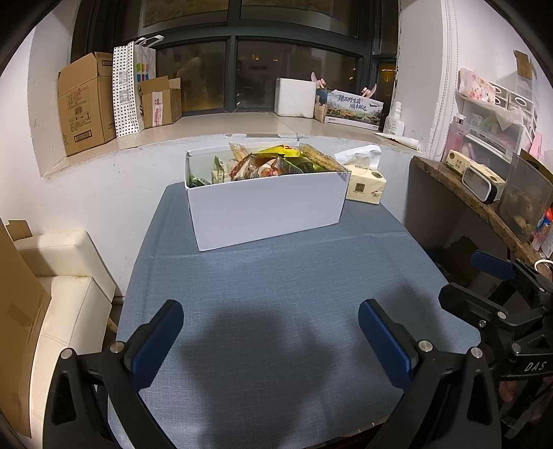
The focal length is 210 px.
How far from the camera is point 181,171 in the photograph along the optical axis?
1.739 feet

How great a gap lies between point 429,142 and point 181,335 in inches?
37.32

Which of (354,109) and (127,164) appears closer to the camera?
(127,164)

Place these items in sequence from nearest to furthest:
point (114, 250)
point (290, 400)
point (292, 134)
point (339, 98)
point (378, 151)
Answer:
1. point (290, 400)
2. point (378, 151)
3. point (292, 134)
4. point (114, 250)
5. point (339, 98)

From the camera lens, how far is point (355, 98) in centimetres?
72.4

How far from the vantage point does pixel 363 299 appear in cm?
28.8

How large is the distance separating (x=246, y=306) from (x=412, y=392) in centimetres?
24.8

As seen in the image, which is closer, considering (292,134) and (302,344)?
(302,344)

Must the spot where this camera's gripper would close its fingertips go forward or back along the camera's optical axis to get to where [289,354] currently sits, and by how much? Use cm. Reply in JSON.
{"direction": "forward", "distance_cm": 9.3}

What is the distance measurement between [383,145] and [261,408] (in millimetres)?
754

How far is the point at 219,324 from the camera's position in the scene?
248mm

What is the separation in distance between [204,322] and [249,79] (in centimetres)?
105.5

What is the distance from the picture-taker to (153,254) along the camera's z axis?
1.084ft

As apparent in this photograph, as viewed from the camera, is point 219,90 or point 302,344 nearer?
point 302,344

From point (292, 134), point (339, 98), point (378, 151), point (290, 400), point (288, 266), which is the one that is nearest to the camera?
point (290, 400)

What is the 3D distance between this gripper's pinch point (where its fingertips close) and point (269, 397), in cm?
14.4

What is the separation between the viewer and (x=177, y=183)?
545 mm

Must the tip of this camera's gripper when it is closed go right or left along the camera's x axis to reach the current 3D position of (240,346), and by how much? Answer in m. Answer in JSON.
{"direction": "left", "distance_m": 0.038}

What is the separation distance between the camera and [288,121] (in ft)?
2.329

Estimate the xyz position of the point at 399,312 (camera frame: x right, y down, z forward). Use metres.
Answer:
(0.193, 0.111, 0.268)

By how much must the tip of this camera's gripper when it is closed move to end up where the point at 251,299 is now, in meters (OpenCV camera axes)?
(-0.029, 0.048, 0.152)

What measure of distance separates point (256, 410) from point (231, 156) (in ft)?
1.554

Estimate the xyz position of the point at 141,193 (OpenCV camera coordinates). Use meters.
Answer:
(-0.392, -0.136, 0.539)

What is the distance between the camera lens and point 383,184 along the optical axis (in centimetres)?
46.5

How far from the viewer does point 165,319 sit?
3.39 inches

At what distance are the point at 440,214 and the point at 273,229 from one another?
1.023 metres

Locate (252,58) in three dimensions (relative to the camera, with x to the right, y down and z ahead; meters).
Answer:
(-0.098, -0.871, 0.744)
